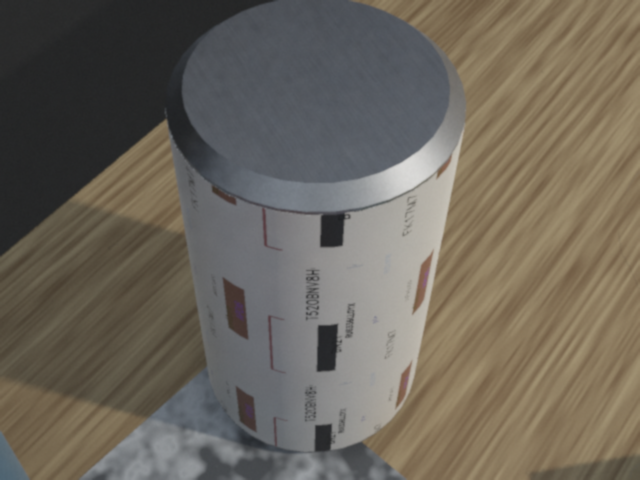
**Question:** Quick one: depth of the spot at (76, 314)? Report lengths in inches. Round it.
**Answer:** Around 12 inches.

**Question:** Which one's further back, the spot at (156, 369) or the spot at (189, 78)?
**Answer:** I think the spot at (156, 369).

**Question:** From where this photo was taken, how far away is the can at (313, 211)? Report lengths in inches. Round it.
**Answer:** 7 inches.

